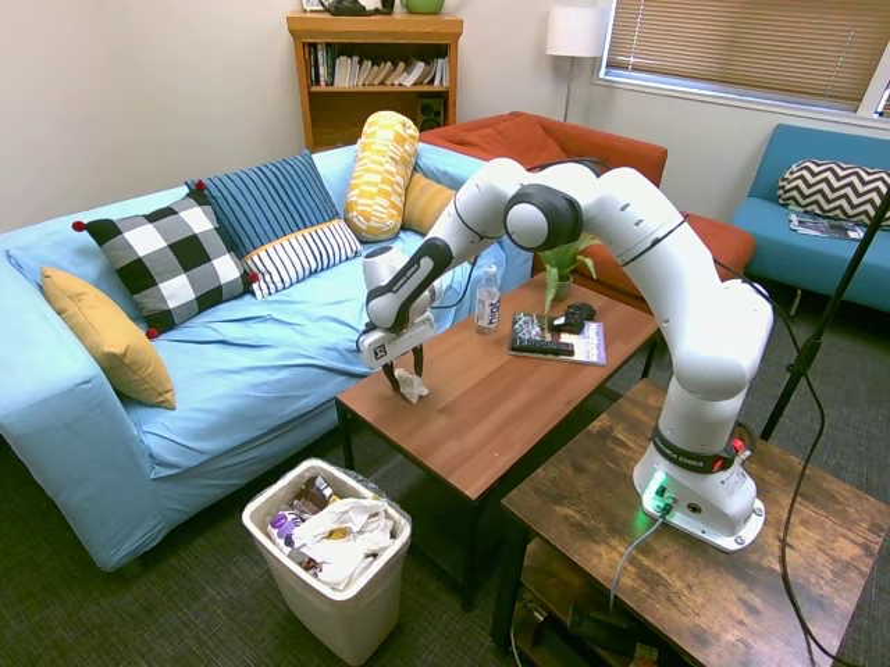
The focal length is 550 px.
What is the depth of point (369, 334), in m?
1.23
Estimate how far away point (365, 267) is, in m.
1.17
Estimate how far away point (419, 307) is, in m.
1.11
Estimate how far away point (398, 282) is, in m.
1.04
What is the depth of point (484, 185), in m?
0.91
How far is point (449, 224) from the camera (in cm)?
96.7
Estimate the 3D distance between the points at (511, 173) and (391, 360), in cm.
55.6
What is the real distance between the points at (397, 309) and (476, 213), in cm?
25.0
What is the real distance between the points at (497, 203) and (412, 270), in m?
0.20
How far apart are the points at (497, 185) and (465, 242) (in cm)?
12.0
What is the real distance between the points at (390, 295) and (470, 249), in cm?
18.6
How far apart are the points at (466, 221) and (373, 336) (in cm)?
39.4
